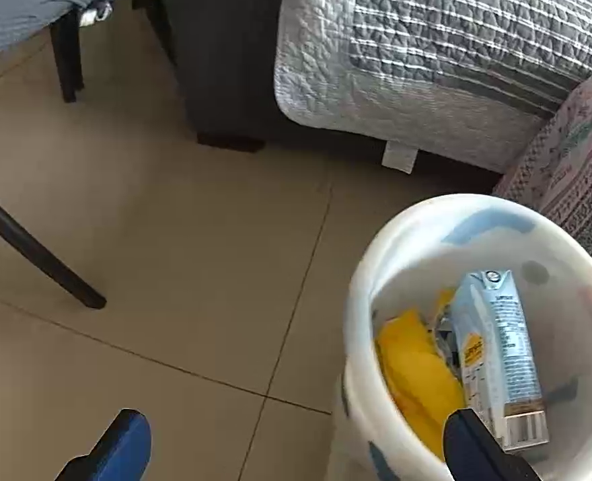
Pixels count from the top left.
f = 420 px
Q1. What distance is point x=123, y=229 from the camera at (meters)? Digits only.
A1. 0.618

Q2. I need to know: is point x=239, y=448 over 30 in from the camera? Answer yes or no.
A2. no

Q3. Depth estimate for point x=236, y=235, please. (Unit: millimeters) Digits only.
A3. 608

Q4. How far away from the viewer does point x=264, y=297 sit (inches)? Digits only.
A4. 21.6

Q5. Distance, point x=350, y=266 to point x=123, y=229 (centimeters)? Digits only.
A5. 35.7

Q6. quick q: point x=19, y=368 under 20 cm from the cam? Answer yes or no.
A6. no

